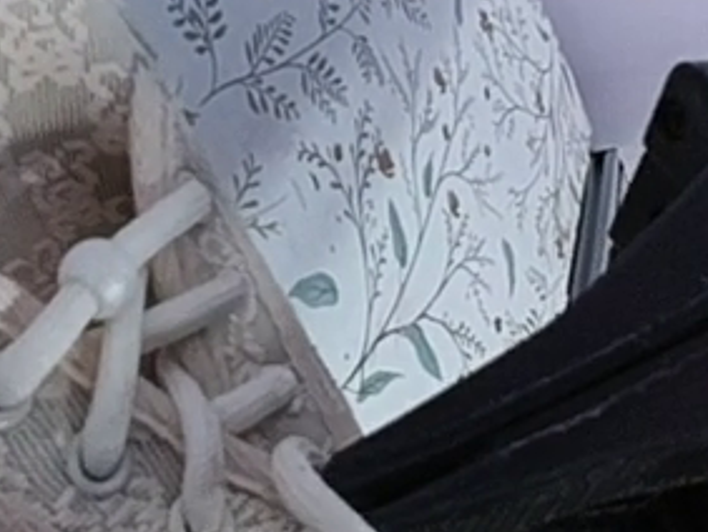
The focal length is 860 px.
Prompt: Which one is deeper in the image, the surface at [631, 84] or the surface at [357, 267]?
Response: the surface at [631, 84]

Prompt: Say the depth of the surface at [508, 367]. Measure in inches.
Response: 3.9 inches

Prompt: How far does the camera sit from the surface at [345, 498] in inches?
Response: 3.8 inches

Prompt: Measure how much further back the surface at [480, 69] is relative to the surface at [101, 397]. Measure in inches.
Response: 12.6 inches

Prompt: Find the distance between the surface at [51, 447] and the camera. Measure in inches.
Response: 3.7 inches

